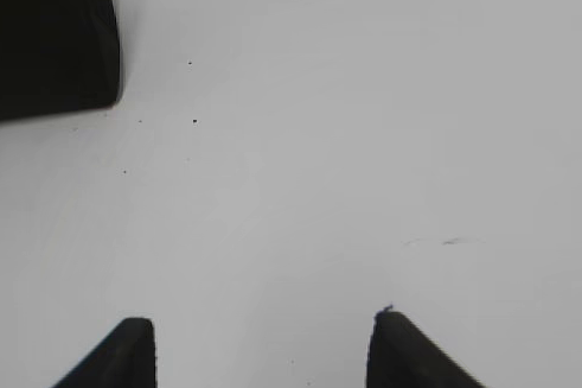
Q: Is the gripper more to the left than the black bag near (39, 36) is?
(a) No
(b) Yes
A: (a) No
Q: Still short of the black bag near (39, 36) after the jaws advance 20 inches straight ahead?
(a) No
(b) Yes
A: (a) No
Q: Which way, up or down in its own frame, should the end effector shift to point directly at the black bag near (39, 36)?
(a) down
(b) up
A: (b) up
